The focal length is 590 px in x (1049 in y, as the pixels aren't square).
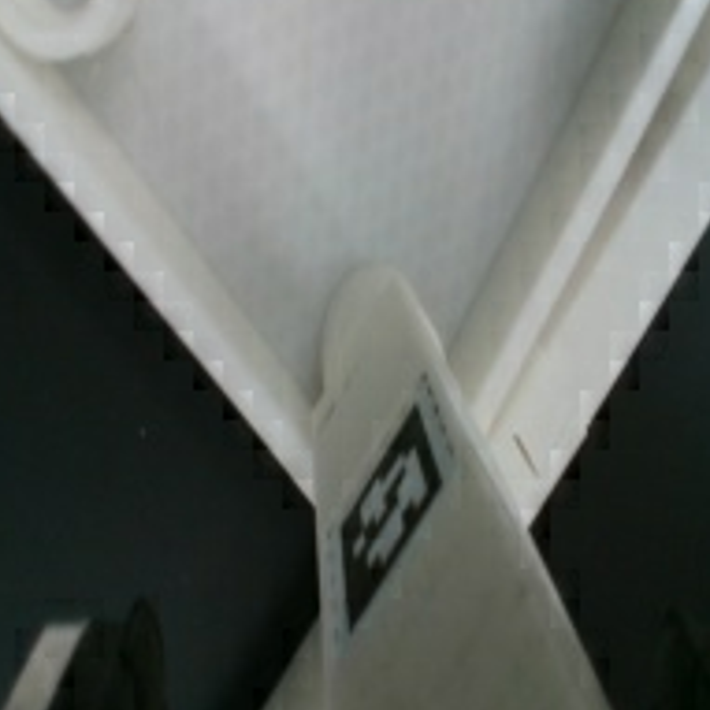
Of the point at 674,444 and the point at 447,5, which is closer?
the point at 447,5

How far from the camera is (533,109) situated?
0.587ft

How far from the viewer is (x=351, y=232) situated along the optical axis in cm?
17.7

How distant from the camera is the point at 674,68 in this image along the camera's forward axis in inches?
6.28

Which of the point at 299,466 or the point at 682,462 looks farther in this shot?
the point at 682,462

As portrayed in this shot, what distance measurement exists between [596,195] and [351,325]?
70 mm

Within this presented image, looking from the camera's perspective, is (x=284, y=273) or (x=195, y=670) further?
(x=195, y=670)

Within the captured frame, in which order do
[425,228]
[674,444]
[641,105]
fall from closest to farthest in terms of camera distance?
1. [641,105]
2. [425,228]
3. [674,444]

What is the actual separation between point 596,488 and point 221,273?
0.137 m

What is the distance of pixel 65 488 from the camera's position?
0.591 ft

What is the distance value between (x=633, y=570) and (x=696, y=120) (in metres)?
0.101

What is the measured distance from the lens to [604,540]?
0.212 metres

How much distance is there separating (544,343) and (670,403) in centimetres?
7.3

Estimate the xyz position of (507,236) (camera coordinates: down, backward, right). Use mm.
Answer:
(-21, -184, 48)

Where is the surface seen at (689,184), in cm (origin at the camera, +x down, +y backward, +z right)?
(-2.7, -16.1, 9.3)

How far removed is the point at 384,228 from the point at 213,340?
57 mm

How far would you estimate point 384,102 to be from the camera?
0.564ft

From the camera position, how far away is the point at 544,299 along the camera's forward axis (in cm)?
16.2

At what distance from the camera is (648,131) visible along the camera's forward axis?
16.4cm

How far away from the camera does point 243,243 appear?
0.173 m

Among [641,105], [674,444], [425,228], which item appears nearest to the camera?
[641,105]

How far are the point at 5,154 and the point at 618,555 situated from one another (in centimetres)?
21.1

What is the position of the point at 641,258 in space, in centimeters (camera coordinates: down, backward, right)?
(-1.5, -16.3, 8.1)
